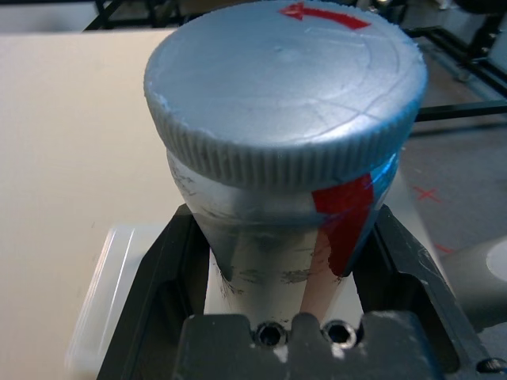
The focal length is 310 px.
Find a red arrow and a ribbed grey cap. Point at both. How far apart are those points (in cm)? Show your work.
Red arrow: pixel (321, 13), depth ≈ 7.3 cm
Ribbed grey cap: pixel (266, 99), depth ≈ 5.7 cm
Offset in the image plane ≈ 2.8 cm
Depth offset = 7.3 - 5.7 = 1.6 cm
Distance = √(offset in the image plane² + depth offset²) = √(2.8² + 1.6²) = 3.2 cm
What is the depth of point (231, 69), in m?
0.063
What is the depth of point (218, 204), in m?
0.066
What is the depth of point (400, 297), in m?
0.081
